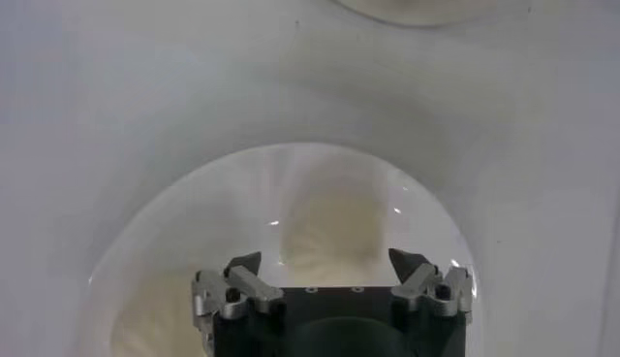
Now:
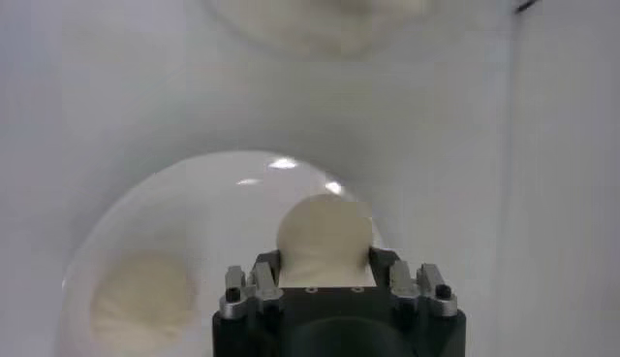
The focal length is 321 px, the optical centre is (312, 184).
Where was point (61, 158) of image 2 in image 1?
[81, 145]
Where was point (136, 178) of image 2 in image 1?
[171, 174]
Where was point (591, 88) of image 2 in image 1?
out of view
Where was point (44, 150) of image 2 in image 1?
[61, 134]
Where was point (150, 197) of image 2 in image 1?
[189, 200]
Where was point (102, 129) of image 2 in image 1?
[132, 110]
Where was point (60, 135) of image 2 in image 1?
[81, 115]
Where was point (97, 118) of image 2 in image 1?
[126, 96]
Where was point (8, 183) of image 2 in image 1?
[17, 175]
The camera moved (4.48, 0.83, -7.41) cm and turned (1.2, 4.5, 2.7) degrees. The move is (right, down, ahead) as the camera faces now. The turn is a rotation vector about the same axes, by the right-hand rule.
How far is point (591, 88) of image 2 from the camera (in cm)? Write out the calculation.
Same point in image 1: out of view, so can't triangulate
Depth by eye ≈ 38.1 cm
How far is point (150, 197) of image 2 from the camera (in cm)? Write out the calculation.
Same point in image 1: (189, 200)
Lens distortion: small
With the camera's turn undone = (189, 200) rotated by (-1.2, -4.5, -2.7) degrees = (160, 214)
Shift in y = 214 − 197 = 17 px
Pixels from centre = 214 − 184 = 30 px
Depth = (focal length × move down − pixels from centre × move ahead) / shift = (321 × 0.83 − 30 × (-7.41)) / 17 = (266.43 − (-222.3)) / 17 = 488.73 / 17 = 28.7 cm
